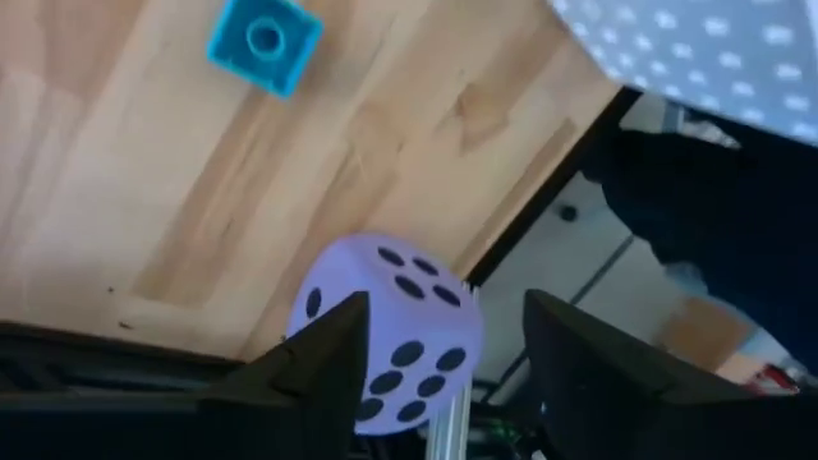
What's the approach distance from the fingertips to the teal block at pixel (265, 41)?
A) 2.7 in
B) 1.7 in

A) 2.7 in

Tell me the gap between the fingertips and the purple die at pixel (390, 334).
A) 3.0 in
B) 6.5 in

A) 3.0 in

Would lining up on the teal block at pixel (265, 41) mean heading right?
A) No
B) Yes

A) No

